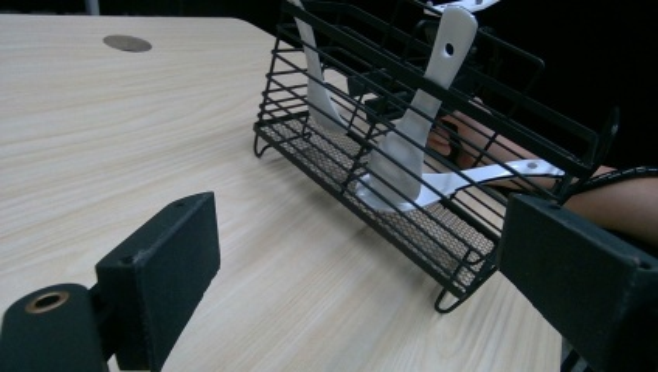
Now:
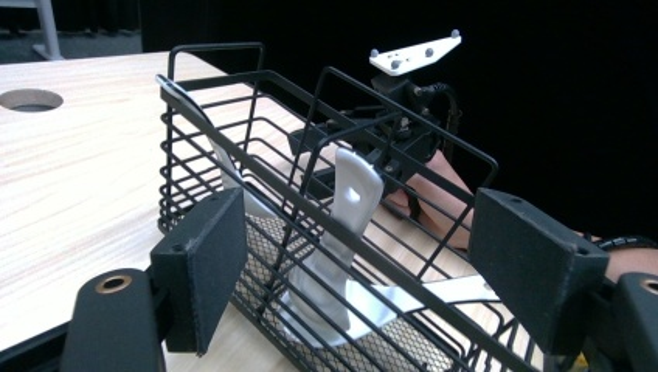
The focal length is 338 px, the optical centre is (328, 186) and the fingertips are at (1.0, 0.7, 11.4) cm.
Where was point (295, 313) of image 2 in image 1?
[374, 187]
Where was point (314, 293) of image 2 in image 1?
[399, 153]
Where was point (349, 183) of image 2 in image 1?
[448, 38]
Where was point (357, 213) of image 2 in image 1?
[450, 69]
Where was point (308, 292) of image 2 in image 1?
[394, 154]
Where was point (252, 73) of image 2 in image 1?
[338, 4]
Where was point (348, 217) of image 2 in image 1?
[440, 75]
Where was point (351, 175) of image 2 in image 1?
[451, 30]
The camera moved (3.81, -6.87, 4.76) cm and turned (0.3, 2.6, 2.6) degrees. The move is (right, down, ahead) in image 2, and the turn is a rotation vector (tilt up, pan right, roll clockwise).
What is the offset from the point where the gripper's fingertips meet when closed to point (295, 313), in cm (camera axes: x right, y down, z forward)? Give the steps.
In image 1: (374, 187)
Lens distortion: small
With the camera's turn undone = (374, 187) rotated by (-0.3, -2.6, -2.6) degrees = (359, 187)
Disparity in y = 187 − 313 = -126 px
Pixels from centre = 187 − 186 = 1 px
Depth = (focal length × move down − pixels from centre × move ahead) ÷ disparity = (338 × (-6.87) − 1 × 4.76) ÷ (-126) = (-2322.06 − 4.76) ÷ (-126) = -2326.82 ÷ (-126) = 18.5 cm
Right of the camera = (x − centre x) × depth ÷ focal length = (295 − 328) × 18.5 ÷ 338 = -1.8 cm
Down from the camera = (y − centre y) × depth ÷ focal length = (313 − 186) × 18.5 ÷ 338 = 7.0 cm
From the fingertips = (right, down, depth) − fingertips = (-1.8, 7.0, 18.5) − (1.0, 0.7, 11.4) = (-2.8, 6.3, 7.1) cm
Is that point where the fingertips would close? no
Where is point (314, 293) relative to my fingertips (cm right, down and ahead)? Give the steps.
In image 1: (399, 153)
Lens distortion: small
With the camera's turn undone = (399, 153) rotated by (-0.3, -2.6, -2.6) degrees = (382, 152)
Disparity in y = 152 − 293 = -141 px
Pixels from centre = 152 − 186 = -34 px
Depth = (focal length × move down − pixels from centre × move ahead) ÷ disparity = (338 × (-6.87) − (-34) × 4.76) ÷ (-141) = (-2322.06 − (-161.84)) ÷ (-141) = -2160.22 ÷ (-141) = 15.3 cm
Right of the camera = (x − centre x) × depth ÷ focal length = (314 − 328) × 15.3 ÷ 338 = -0.6 cm
Down from the camera = (y − centre y) × depth ÷ focal length = (293 − 186) × 15.3 ÷ 338 = 4.8 cm
From the fingertips = (right, down, depth) − fingertips = (-0.6, 4.8, 15.3) − (1.0, 0.7, 11.4) = (-1.6, 4.1, 3.9) cm
Is that point where the fingertips would close? no
